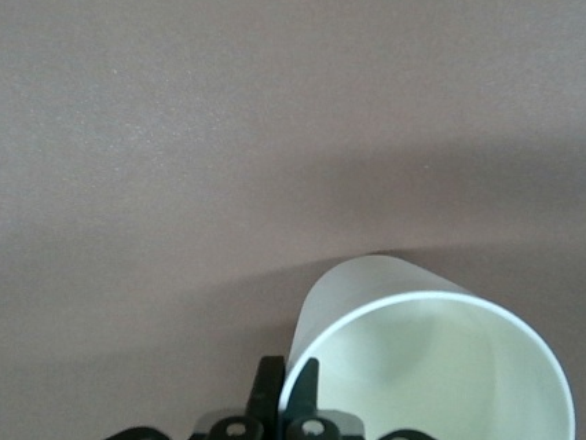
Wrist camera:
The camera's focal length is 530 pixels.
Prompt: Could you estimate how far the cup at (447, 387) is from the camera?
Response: 0.195 meters

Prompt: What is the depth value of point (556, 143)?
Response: 0.207 meters

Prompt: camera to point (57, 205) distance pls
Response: 0.219 meters

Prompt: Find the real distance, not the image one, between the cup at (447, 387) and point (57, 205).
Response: 0.168 meters

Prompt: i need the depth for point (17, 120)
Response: 0.216 meters

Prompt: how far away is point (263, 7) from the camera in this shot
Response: 0.206 meters

